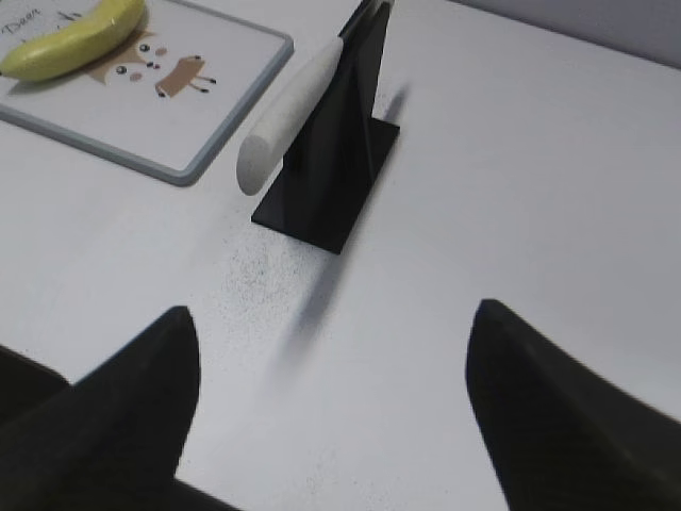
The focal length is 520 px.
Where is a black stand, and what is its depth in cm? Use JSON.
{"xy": [313, 202], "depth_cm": 39.0}
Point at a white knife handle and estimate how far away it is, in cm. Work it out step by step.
Location: (275, 130)
Endpoints: (273, 102), (304, 124)
Apparent size = sqrt((304 - 273)**2 + (124 - 102)**2) = 38 px
Physical size ~ 2.2 cm
Distance = focal length * physical size / apparent size = 520 * 2.2 / 38 = 30.1 cm
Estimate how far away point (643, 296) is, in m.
0.412
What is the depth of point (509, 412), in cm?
9.9
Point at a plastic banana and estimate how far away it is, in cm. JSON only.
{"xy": [50, 55], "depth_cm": 46.8}
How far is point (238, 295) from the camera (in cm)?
38.5
